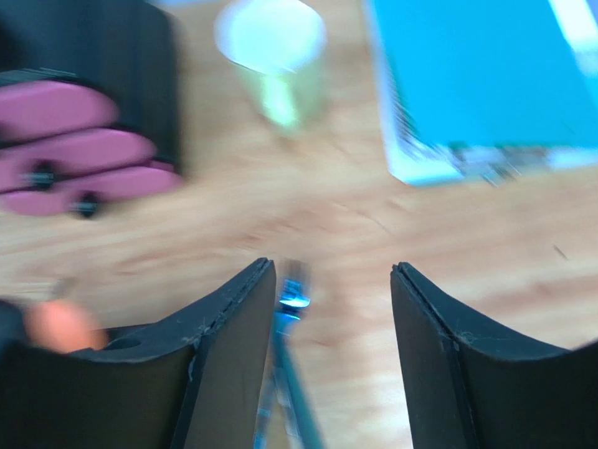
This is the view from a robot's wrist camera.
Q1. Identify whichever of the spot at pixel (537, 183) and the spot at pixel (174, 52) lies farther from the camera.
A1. The spot at pixel (174, 52)

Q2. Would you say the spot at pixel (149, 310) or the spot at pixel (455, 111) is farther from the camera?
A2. The spot at pixel (149, 310)

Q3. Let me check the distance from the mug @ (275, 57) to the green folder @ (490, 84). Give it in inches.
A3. 8.1 in

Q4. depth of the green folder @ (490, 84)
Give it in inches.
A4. 14.5 in

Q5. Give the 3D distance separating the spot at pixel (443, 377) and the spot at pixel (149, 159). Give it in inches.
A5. 14.4 in

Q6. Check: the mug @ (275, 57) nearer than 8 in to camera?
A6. No

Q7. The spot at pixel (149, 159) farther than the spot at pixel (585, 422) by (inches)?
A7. 13.8 in

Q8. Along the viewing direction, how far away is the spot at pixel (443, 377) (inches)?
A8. 3.0 in

